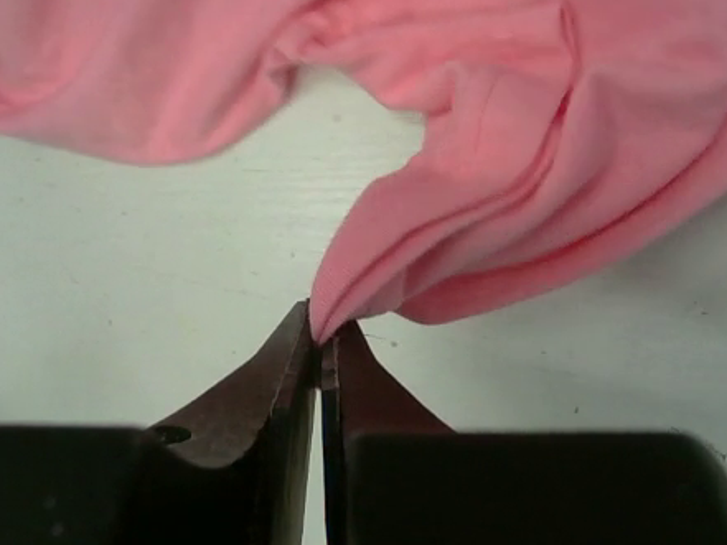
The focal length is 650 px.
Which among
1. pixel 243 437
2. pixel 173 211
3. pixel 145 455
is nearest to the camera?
pixel 145 455

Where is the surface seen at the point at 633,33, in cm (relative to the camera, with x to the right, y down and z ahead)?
(6.5, -5.7, 15.2)

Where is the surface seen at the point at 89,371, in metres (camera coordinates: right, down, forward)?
(-0.162, 0.058, 0.379)

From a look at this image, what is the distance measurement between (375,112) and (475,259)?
64 mm

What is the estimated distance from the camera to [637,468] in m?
0.034

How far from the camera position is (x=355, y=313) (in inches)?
5.58

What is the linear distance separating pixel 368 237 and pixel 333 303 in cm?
2.3

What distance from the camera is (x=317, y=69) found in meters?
0.211

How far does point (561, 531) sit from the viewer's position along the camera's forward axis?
0.032m

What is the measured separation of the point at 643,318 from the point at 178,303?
205 millimetres

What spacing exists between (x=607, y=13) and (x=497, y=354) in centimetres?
10.6

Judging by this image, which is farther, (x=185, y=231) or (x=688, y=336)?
(x=185, y=231)

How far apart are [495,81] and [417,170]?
0.031m

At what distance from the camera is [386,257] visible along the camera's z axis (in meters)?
0.154

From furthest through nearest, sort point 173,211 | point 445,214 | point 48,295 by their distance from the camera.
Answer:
point 48,295, point 173,211, point 445,214

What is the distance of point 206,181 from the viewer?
0.855 ft

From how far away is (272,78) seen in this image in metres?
0.219

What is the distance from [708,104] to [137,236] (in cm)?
24.4

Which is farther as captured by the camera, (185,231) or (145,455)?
(185,231)

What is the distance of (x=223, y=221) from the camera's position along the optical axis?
0.263m

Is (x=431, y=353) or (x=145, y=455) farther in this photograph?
(x=431, y=353)

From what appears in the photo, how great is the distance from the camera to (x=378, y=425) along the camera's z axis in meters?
0.081

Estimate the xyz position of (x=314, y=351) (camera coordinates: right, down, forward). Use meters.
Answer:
(-0.009, 0.014, 0.117)
